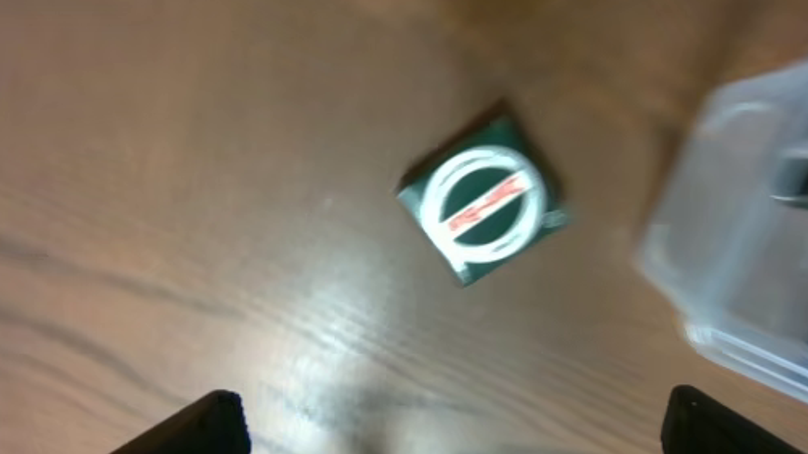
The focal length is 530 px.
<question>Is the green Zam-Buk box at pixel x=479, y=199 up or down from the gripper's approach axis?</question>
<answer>Down</answer>
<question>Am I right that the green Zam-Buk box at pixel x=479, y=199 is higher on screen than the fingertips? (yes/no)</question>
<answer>Yes</answer>
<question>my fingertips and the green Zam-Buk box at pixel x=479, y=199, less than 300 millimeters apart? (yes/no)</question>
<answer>Yes</answer>
